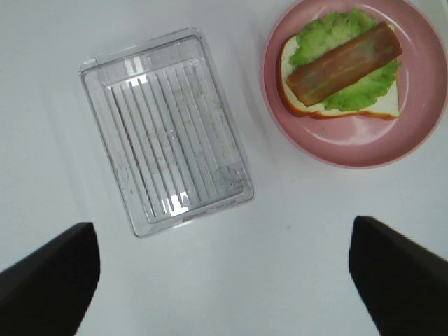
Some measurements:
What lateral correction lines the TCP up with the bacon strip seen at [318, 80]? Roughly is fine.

11 centimetres right.

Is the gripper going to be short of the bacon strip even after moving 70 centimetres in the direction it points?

No.

